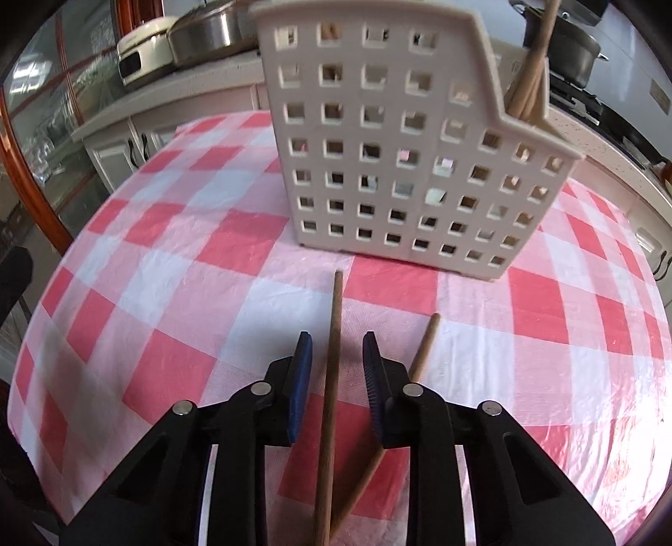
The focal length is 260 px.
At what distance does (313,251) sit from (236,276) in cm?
5.4

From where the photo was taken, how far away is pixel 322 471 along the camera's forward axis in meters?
0.097

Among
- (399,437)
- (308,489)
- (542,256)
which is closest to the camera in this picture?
(399,437)

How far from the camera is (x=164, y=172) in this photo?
0.849ft

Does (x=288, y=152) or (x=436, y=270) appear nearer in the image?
(x=288, y=152)

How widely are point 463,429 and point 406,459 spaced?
5.3 cm

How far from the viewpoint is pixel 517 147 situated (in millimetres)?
79

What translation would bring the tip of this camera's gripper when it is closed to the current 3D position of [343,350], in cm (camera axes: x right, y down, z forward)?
(0.2, 0.2, 0.4)

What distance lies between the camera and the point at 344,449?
0.104 metres

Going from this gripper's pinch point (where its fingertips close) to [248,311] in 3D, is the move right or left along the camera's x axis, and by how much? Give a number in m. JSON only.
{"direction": "left", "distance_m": 0.054}

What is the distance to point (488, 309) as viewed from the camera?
0.145m

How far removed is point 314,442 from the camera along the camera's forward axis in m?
0.106

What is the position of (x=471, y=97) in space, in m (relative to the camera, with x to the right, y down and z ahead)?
(0.050, -0.067, 0.070)

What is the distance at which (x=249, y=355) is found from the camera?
13.2 centimetres

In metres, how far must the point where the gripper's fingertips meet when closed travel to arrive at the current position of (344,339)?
0.009

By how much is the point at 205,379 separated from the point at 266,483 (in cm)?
6.6

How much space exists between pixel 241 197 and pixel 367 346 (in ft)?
0.568

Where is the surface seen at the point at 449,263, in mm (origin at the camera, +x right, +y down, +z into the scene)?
(70, -9, 151)

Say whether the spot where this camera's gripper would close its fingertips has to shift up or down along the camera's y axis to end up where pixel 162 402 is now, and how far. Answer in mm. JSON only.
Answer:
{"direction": "down", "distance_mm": 37}

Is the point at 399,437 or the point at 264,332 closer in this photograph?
the point at 399,437

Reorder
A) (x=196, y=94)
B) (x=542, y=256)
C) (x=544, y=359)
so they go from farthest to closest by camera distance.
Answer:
(x=196, y=94) → (x=542, y=256) → (x=544, y=359)

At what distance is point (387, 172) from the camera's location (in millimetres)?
112

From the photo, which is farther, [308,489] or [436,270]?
[436,270]

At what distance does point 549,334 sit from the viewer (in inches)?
5.17

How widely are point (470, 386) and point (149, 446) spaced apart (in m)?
0.144

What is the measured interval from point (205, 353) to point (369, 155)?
0.138 metres

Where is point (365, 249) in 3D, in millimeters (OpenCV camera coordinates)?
(17, -17, 160)
